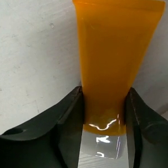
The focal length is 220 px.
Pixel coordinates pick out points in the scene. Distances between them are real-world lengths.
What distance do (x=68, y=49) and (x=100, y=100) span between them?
0.122 feet

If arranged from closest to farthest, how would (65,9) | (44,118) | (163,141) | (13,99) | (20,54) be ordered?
(163,141) → (44,118) → (65,9) → (20,54) → (13,99)

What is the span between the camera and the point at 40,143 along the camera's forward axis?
0.069 metres

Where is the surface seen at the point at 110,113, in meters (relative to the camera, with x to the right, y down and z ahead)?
(0.018, 0.019, 0.143)

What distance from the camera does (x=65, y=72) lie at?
145mm

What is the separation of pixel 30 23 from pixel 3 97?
0.064 meters

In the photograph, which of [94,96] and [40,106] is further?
[40,106]

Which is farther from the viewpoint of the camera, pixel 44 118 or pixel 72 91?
pixel 72 91

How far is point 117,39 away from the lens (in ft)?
0.373

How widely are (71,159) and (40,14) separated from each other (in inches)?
3.12

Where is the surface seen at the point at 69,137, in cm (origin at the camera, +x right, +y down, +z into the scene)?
(-0.7, 2.6, 10.9)

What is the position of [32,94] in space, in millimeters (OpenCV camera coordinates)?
(-36, 7, 160)

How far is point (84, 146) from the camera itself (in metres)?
0.180

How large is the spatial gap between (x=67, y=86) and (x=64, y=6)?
5.5 cm

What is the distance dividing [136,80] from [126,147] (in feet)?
0.227

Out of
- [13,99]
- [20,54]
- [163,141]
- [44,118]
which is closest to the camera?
[163,141]

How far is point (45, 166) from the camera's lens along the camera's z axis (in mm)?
75

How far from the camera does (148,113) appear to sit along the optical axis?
95 mm

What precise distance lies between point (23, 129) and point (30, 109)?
9.0 centimetres

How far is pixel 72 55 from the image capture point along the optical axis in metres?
0.137

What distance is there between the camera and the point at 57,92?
0.156m

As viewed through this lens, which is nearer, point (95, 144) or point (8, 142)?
point (8, 142)

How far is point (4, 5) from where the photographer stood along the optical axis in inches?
4.82
